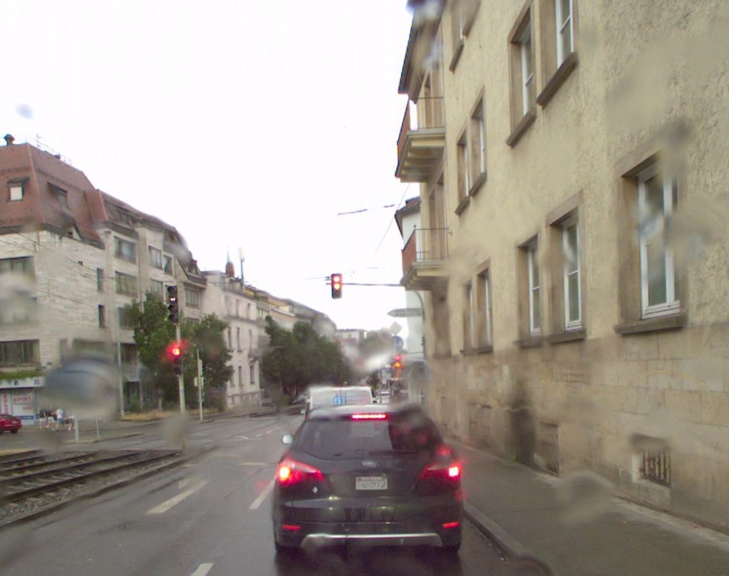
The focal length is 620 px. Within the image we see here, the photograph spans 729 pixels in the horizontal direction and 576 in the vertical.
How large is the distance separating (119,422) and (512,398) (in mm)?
42379

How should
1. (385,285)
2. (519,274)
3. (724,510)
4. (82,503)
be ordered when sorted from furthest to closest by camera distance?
(385,285) → (519,274) → (82,503) → (724,510)

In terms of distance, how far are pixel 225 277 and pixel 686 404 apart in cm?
7265

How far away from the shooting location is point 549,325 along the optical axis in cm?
1036

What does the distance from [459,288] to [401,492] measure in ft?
43.0

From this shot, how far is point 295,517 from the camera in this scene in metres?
5.10

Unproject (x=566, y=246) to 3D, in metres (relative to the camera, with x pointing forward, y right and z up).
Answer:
(10.31, 3.18, 0.58)

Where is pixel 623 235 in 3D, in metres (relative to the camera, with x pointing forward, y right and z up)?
(7.87, 3.09, 0.57)

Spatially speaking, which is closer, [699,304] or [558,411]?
[699,304]

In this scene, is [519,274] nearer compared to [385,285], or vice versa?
[519,274]

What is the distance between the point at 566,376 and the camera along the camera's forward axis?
31.3 feet

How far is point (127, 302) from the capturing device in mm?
57003

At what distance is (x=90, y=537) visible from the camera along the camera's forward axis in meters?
6.64

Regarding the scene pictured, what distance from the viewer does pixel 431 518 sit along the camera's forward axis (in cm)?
522

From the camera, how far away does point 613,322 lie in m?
8.02

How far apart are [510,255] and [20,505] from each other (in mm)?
9759

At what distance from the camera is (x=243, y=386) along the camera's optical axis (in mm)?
76541

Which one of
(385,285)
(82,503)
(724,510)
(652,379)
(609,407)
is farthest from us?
(385,285)

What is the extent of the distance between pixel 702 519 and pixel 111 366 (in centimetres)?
5459

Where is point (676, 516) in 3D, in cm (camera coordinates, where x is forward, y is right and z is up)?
(630, 321, -233)

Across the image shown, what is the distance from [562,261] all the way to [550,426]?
8.78 ft

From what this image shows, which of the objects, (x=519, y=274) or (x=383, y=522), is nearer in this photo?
(x=383, y=522)

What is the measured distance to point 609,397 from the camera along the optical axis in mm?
7995
